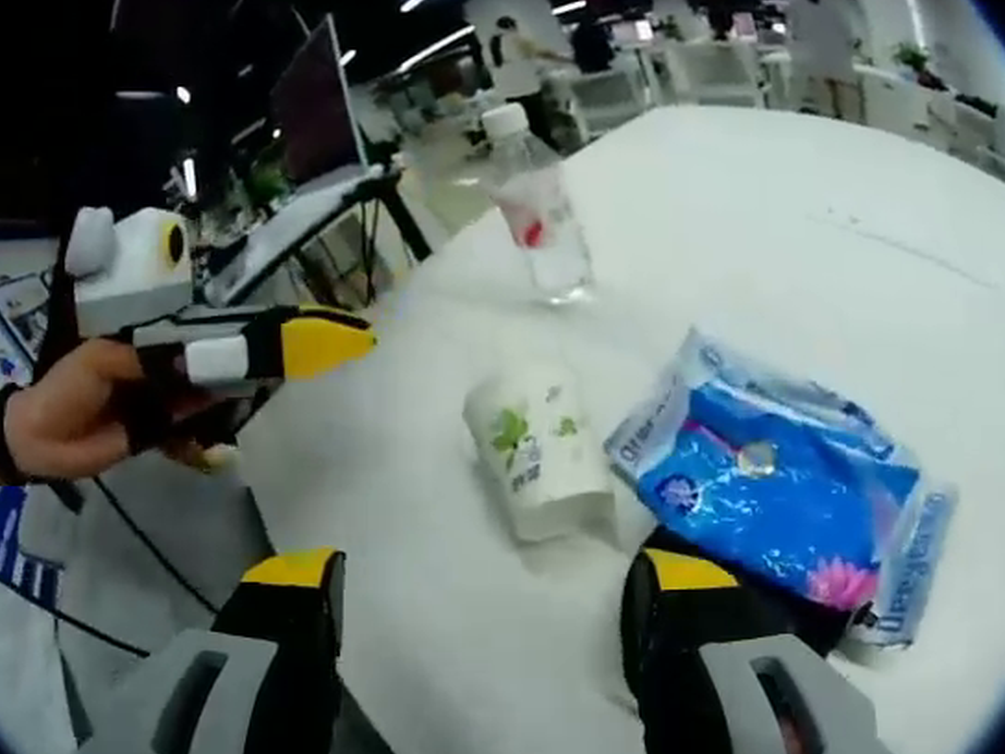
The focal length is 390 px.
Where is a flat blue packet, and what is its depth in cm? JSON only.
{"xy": [787, 492], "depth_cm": 12.8}
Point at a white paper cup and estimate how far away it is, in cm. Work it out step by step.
Pixel: (536, 446)
Edges: (490, 473), (592, 435)
Span in the image = √((592 − 490)² + (473 − 435)²) = 109 px
Physical span ≈ 5.6 cm
Depth = focal length × physical span ÷ span in the image = 390 × 5.6 ÷ 109 = 20.0 cm
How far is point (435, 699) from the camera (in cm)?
15.7
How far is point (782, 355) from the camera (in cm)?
21.7
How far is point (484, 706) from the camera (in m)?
0.147
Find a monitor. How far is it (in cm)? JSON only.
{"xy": [314, 106], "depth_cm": 43.3}
